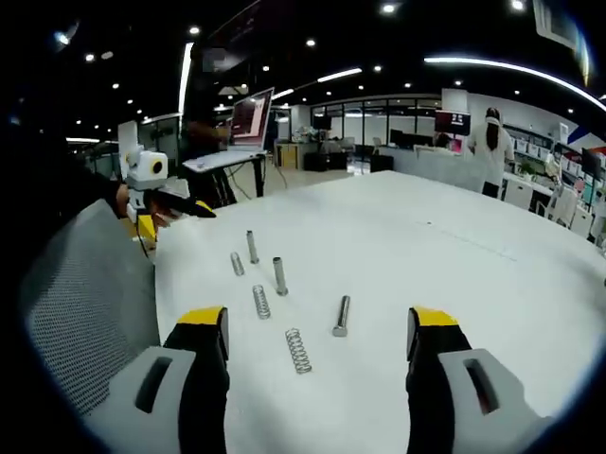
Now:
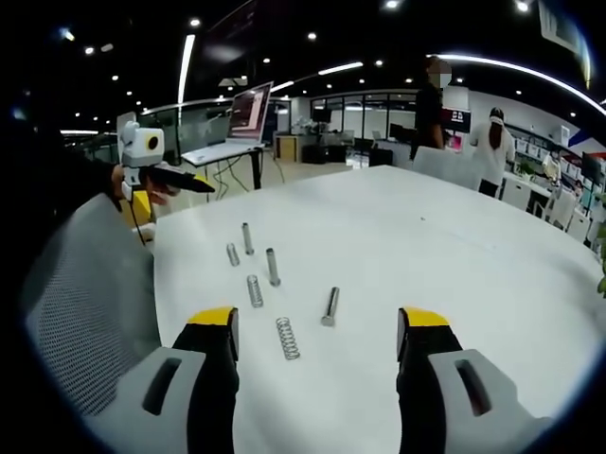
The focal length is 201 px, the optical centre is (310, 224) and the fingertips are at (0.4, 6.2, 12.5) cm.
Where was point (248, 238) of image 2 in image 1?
[253, 247]
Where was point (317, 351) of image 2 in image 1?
[328, 362]
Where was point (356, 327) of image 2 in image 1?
[367, 335]
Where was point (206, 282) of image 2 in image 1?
[210, 291]
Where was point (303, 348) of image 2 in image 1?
[314, 360]
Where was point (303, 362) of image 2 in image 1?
[314, 375]
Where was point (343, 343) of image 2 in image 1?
[354, 353]
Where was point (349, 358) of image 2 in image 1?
[363, 369]
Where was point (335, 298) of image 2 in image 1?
[346, 307]
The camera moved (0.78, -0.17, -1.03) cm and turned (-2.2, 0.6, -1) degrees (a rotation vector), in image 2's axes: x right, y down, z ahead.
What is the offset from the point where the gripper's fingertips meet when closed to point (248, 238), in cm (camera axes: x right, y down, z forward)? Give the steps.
In image 1: (253, 247)
Lens distortion: small
Without the rotation = (253, 247) rotated by (2.2, -0.6, 1) degrees = (251, 238)
Parallax in x = 251 - 248 = 3 px, too small to triangulate
Depth: about 33.6 cm
Right of the camera: about -10.8 cm
Down from the camera: about 2.5 cm
Offset = (right, down, depth) - fingertips = (-10.8, 2.5, 33.6) - (0.4, 6.2, 12.5) = (-11.2, -3.7, 21.1) cm
Between the fingers? no
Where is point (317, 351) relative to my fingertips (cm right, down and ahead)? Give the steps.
In image 1: (328, 362)
Lens distortion: too large to triangulate
Depth: about 18.6 cm
Right of the camera: about 0.7 cm
Down from the camera: about 13.8 cm
Offset = (right, down, depth) - fingertips = (0.7, 13.8, 18.6) - (0.4, 6.2, 12.5) = (0.3, 7.6, 6.1) cm
Between the fingers? no
